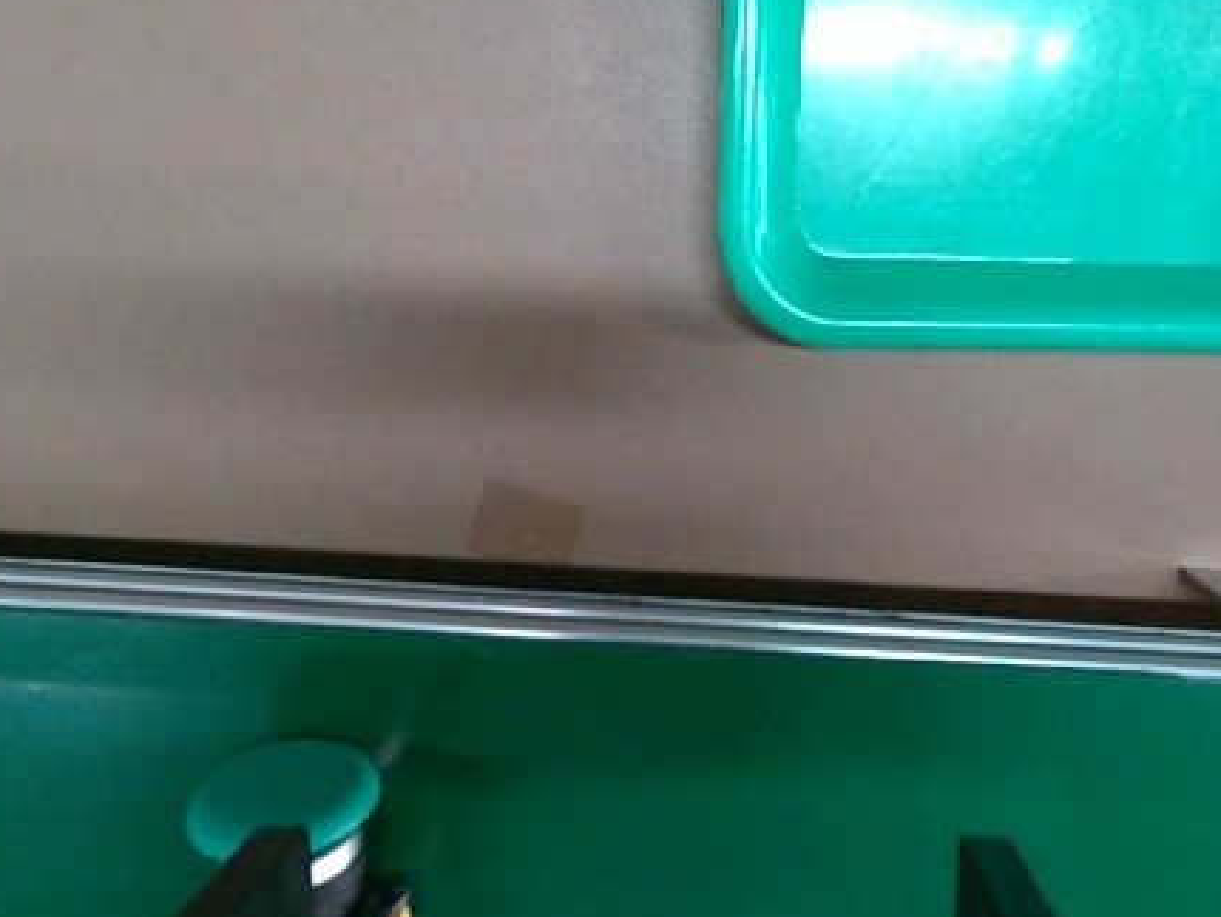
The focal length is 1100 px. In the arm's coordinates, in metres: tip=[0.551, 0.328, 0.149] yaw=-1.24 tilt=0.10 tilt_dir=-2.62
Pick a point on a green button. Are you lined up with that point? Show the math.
Green button: at (291, 787)
Spot straight below the gripper: (657, 647)
Offset right in the picture: about -0.083 m
Offset up in the picture: about -0.029 m
Picture right, in the arm's axes = (cos(yaw), sin(yaw)) = (cos(-1.24), sin(-1.24)) = (0.325, -0.946)
Picture up, in the arm's axes = (-sin(yaw), cos(yaw)) = (0.946, 0.325)
Move = offset right * picture right + offset up * picture up = -0.083 * (0.325, -0.946) + (-0.029) * (0.946, 0.325) = (-0.054, 0.069) m
New position = tip + move = (0.551, 0.328) + (-0.054, 0.069) = (0.497, 0.397) m
Distance to move = sqrt((-0.054)^2 + 0.069^2) = 0.088 m
Lined up (within 0.02 m)? 0.088 >= 0.02, so no
